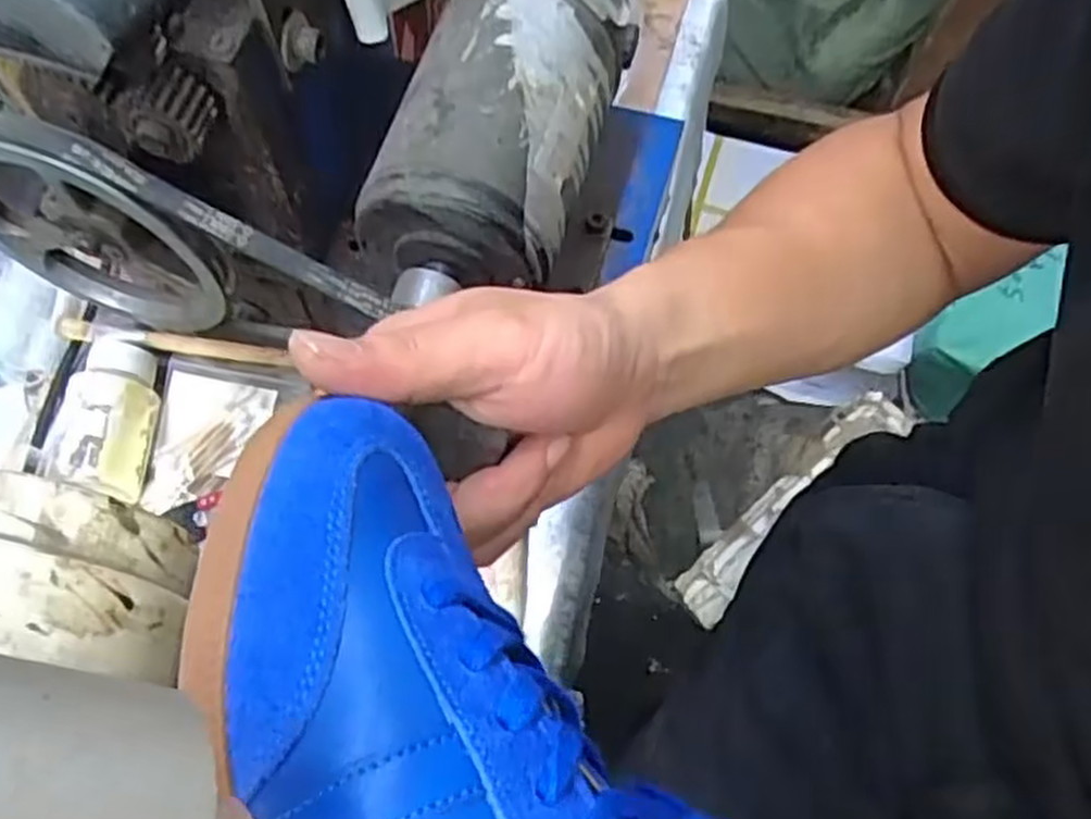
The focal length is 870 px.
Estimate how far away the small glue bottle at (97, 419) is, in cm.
47.9
